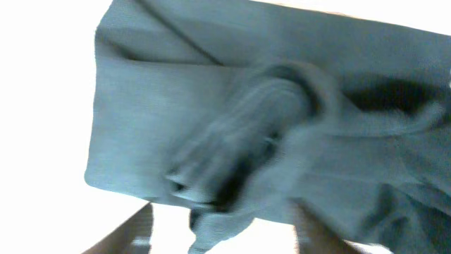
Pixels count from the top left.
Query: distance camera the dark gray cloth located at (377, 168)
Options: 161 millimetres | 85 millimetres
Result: 161 millimetres
